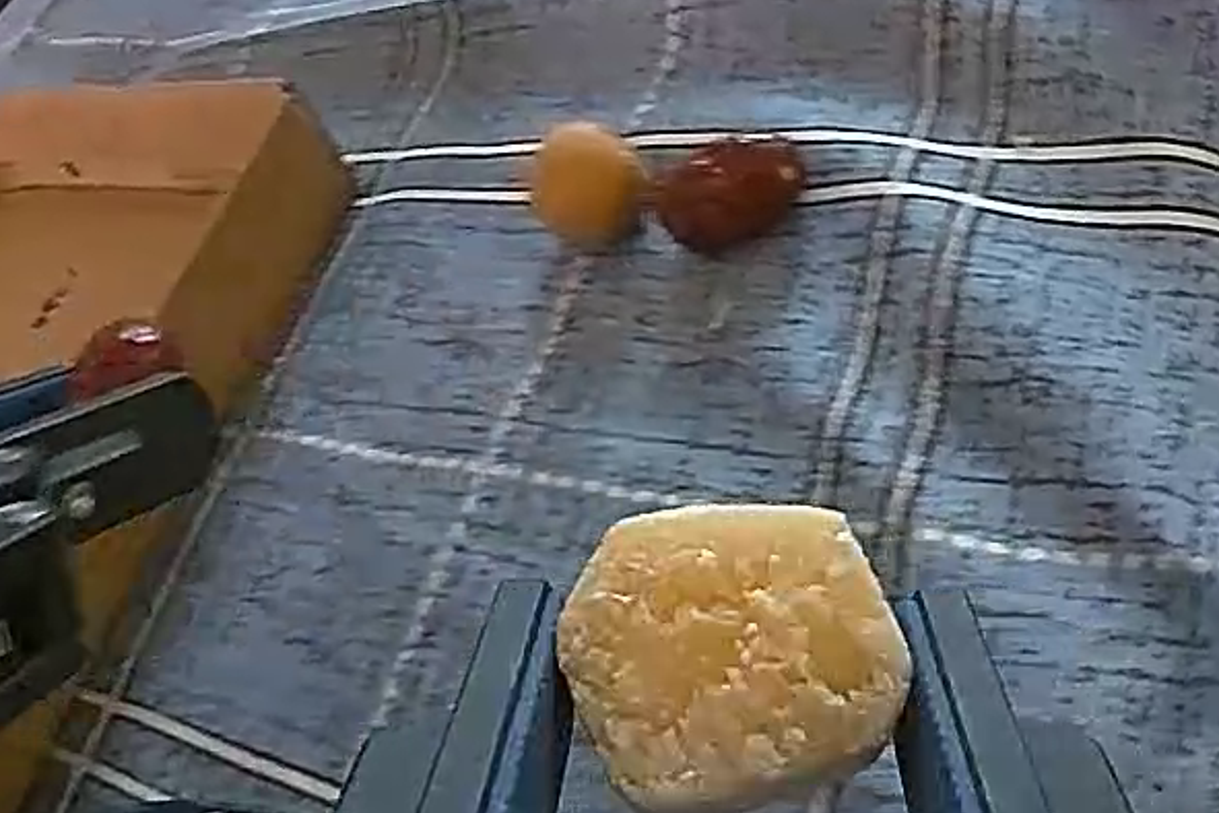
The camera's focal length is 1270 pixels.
Query: What is the depth value of the pale yellow hexagonal fruit chunk? Roughly is fine.
Result: Approx. 10 centimeters.
Query: how wide the pale yellow hexagonal fruit chunk is? Roughly is fine.
Result: Approx. 3 centimeters.
